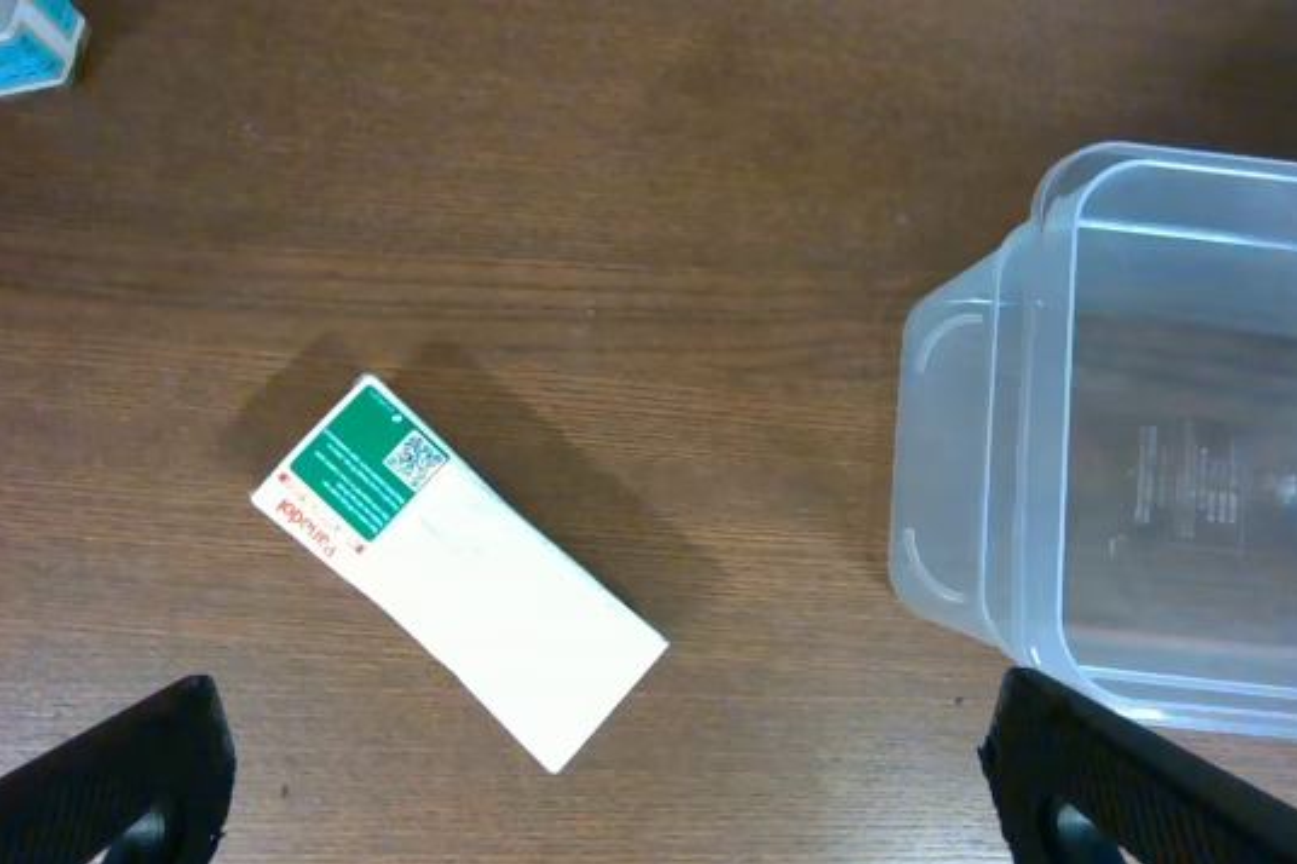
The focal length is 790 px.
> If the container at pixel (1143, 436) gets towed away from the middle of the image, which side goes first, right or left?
right
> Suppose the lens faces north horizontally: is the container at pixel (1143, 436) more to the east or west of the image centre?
east
